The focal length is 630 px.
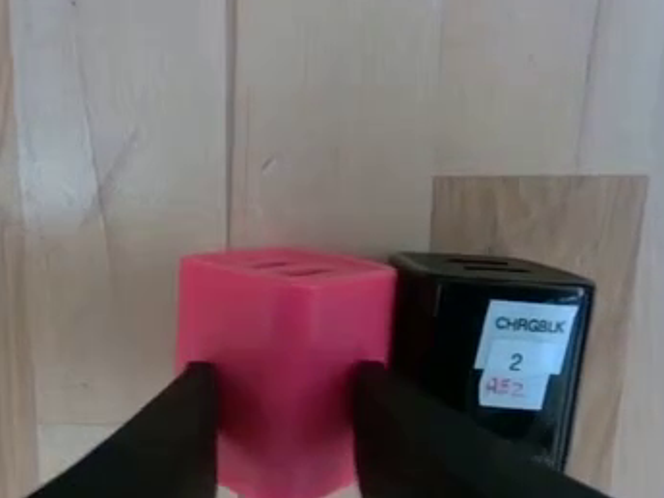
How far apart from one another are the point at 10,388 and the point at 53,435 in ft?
0.044

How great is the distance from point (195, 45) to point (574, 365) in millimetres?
85

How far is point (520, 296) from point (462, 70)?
50 mm

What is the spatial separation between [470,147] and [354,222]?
0.086 ft

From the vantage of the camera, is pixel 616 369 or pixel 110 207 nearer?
pixel 110 207

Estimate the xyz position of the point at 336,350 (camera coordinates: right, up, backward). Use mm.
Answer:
(0, -16, -97)

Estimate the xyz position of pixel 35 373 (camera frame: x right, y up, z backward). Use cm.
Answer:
(-6.2, -2.6, -12.1)

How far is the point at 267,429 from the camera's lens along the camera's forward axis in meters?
0.095

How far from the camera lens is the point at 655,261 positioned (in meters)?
0.137

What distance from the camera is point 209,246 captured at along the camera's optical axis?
0.123 meters

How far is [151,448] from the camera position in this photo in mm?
70

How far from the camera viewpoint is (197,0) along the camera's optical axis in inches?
4.54

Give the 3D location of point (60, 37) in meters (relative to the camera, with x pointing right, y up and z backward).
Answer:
(-0.051, 0.040, -0.112)

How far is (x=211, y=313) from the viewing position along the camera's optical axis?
100mm

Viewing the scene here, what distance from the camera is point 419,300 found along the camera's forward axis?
0.333ft

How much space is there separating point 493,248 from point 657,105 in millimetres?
40

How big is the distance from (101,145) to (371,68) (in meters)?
0.053

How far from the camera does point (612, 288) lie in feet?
0.448

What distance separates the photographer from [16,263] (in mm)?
117

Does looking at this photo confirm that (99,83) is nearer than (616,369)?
Yes

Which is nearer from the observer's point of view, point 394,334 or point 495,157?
point 394,334
